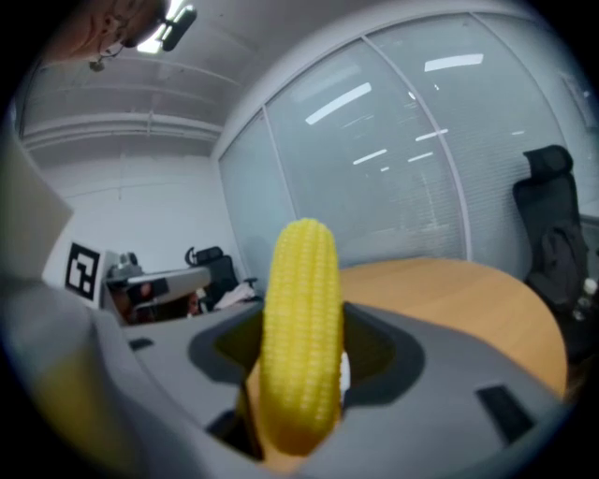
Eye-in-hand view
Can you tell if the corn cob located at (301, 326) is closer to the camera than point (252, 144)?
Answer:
yes
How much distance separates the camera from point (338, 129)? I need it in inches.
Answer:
approximately 30.7in
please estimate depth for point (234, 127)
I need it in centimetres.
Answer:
approximately 140.3cm
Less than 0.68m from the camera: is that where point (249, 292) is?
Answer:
no
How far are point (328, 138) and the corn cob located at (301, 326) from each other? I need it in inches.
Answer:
approximately 41.6in
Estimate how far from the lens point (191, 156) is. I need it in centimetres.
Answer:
approximately 168.4cm
